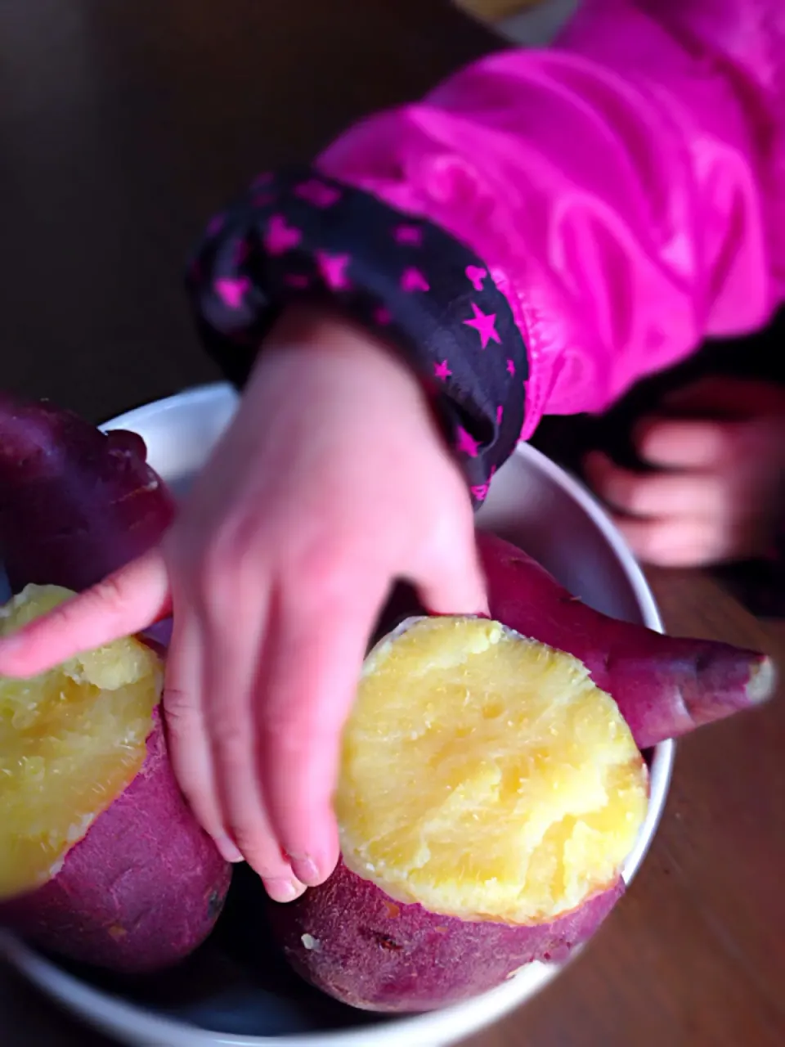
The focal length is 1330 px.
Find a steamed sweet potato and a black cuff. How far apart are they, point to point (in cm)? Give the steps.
Steamed sweet potato: at (468, 819), depth ≈ 25.4 cm
Black cuff: at (373, 291), depth ≈ 26.5 cm
Offset across the image ≈ 10.4 cm
Depth offset = 26.5 - 25.4 = 1.1 cm
Distance = √(offset across the image² + depth offset²) = √(10.4² + 1.1²) = 10.5 cm
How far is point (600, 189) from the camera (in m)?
0.36
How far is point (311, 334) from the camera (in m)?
0.27
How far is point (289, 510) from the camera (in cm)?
23.6
